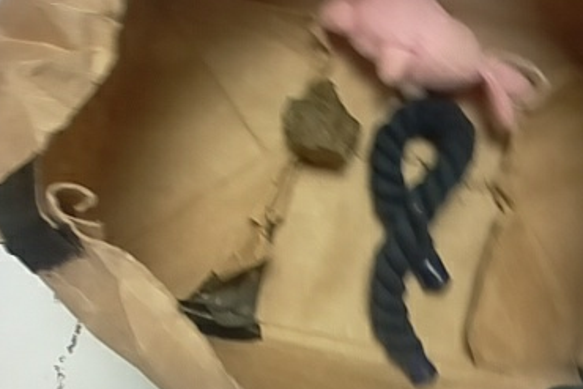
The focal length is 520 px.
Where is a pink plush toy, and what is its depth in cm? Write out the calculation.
Location: (419, 48)
Edge pixels: (401, 90), (451, 18)
Apparent span = sqrt((451 - 401)**2 + (90 - 18)**2) = 88 px
Physical span ~ 3.7 cm
Distance = focal length * physical span / apparent span = 520 * 3.7 / 88 = 21.9 cm
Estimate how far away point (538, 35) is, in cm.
24.4
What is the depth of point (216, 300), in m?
0.232
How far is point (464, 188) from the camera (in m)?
0.249
